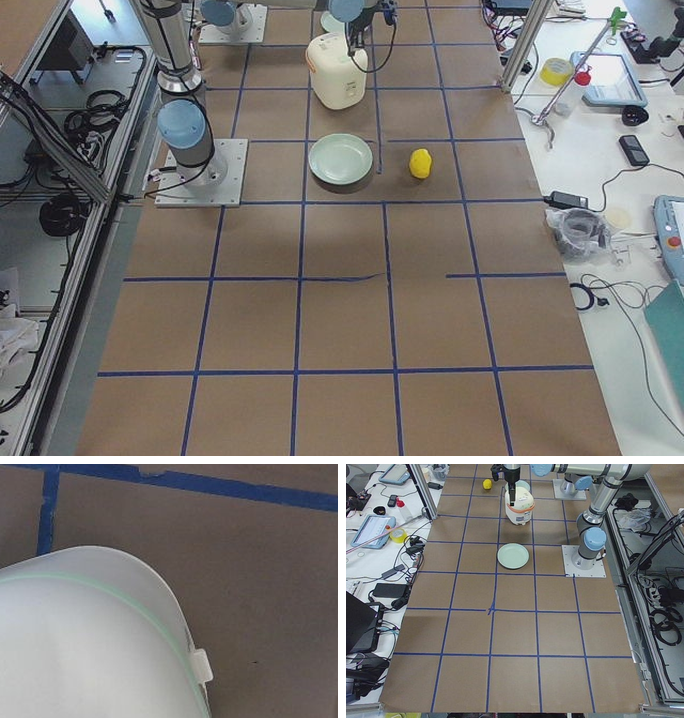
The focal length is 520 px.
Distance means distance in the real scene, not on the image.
Operator: How far do you reckon pixel (144, 613) is from pixel (83, 533)?
Robot: 6.4 inches
Operator: How far do you reckon pixel (105, 660) is from pixel (63, 531)?
Robot: 7.3 inches
Operator: How far do you reckon pixel (74, 514) is from pixel (157, 625)?
Robot: 6.6 inches
